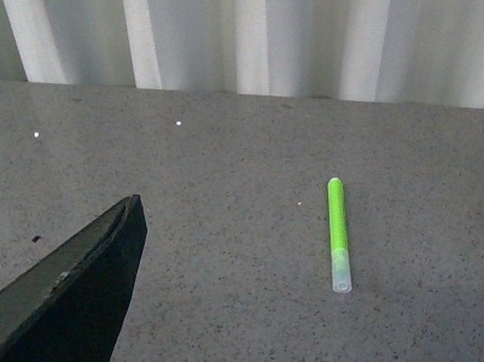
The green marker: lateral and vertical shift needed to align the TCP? Right 35 mm, then down 248 mm.
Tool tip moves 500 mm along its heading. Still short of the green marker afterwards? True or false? False.
